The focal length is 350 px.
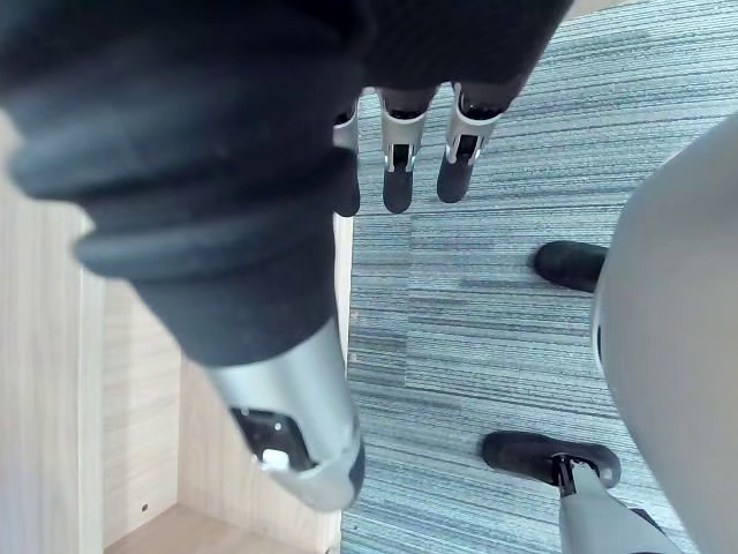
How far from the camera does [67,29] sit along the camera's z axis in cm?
3.8

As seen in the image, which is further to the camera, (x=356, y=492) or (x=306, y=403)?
(x=356, y=492)

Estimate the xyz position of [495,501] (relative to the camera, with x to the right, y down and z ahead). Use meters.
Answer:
(0.223, 0.342, 0.566)

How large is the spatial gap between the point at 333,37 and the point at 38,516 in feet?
1.317

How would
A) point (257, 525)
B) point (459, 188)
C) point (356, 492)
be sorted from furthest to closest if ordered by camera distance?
point (257, 525) → point (459, 188) → point (356, 492)

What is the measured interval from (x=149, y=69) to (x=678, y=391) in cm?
20.7

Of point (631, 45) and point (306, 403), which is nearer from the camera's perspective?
point (306, 403)

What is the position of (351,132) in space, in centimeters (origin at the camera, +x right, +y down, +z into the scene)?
(-0.3, -5.9, 13.1)

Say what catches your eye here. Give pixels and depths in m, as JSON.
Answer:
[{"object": "grey carpet", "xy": [496, 335], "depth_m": 0.566}]

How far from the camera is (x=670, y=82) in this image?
1.558 ft

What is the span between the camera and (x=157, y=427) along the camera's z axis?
0.672m

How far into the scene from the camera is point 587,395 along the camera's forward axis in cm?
51.8

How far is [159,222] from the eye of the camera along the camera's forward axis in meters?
0.046

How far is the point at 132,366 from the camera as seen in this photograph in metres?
0.625

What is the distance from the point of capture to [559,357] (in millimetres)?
531

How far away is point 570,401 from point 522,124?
0.432 metres

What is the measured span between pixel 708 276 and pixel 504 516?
56.7 cm

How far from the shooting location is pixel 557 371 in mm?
533
